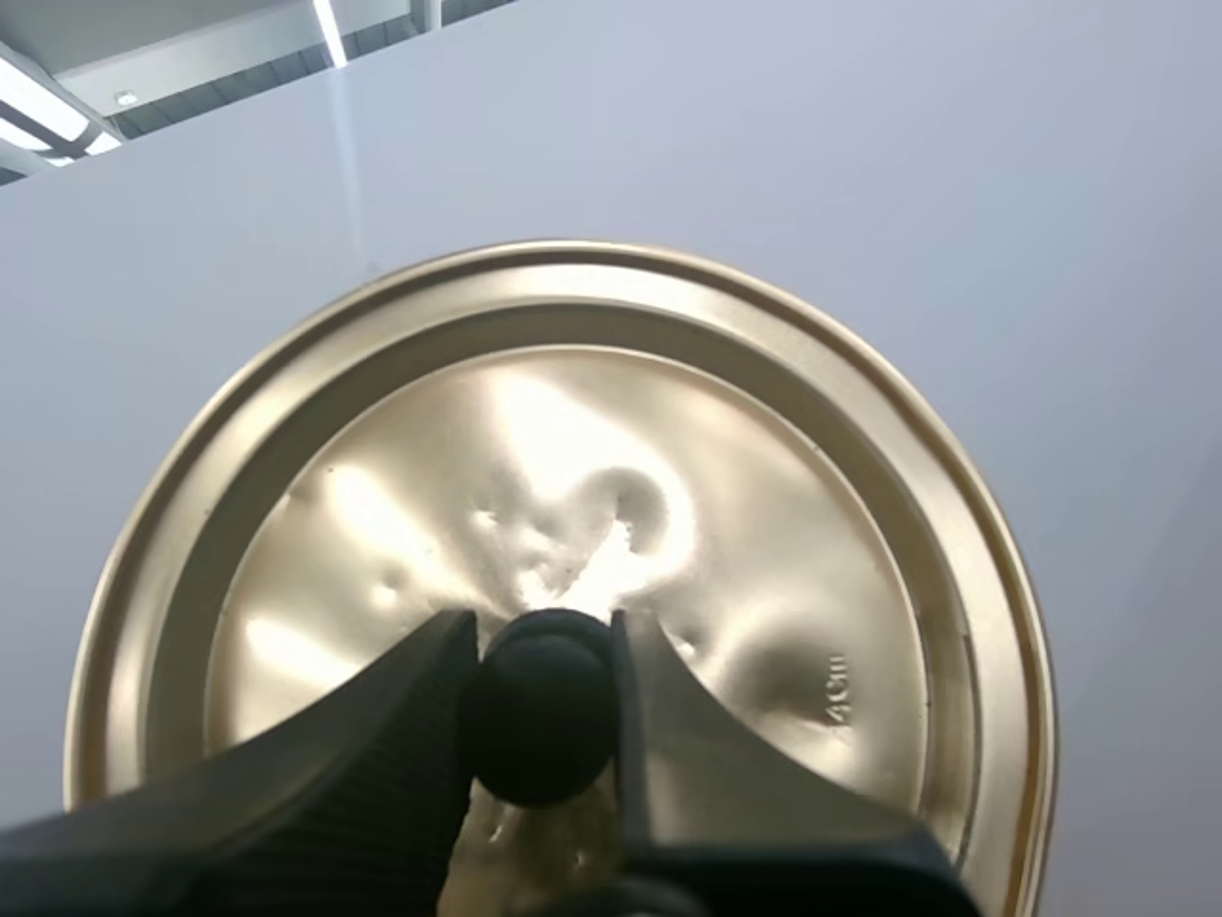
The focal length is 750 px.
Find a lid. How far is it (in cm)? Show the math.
Location: (506, 430)
Edges: (143, 500), (1036, 607)
Size in the image = sqrt((1036 - 143)**2 + (607 - 500)**2) = 899 px
Actual size ~ 17.5 cm
Depth = focal length * actual size / size in the image = 750 * 17.5 / 899 = 14.6 cm
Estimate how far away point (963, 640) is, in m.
0.143
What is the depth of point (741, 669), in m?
0.147
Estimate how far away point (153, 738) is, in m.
0.143
